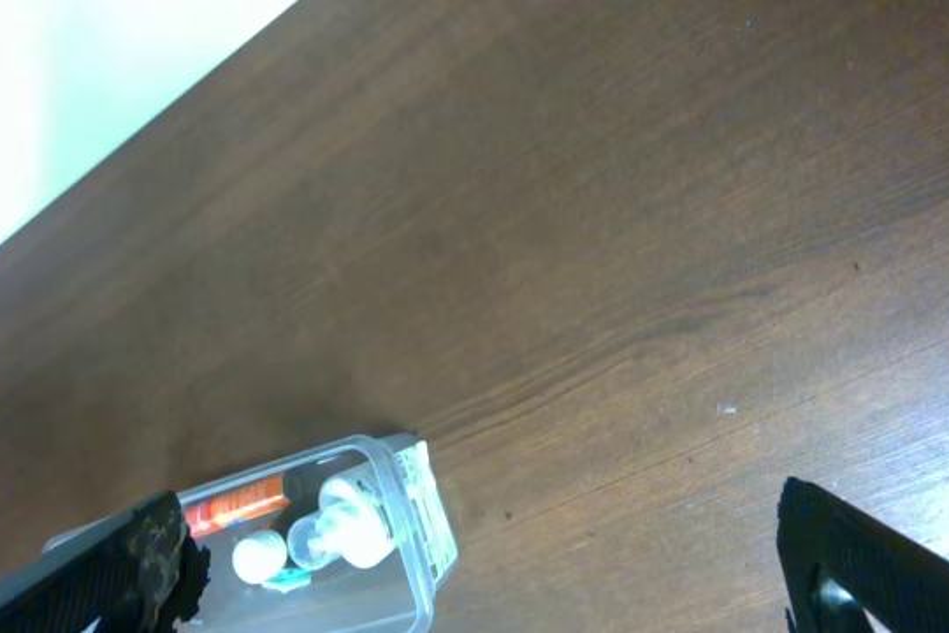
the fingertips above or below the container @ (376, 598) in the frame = above
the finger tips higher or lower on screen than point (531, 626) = higher
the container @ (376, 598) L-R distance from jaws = 7 cm left
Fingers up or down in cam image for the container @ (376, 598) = down
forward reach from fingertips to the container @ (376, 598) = 26 cm
